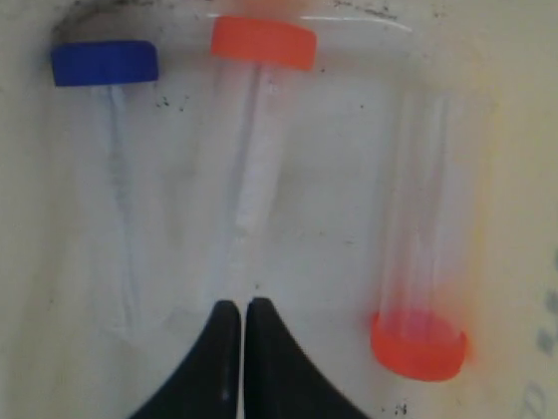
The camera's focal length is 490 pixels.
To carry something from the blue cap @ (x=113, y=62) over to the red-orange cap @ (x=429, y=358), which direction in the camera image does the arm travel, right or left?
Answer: right
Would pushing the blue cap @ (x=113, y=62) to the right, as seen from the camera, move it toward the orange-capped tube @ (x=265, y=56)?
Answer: yes
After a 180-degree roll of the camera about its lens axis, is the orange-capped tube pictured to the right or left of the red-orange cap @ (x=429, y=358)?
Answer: right
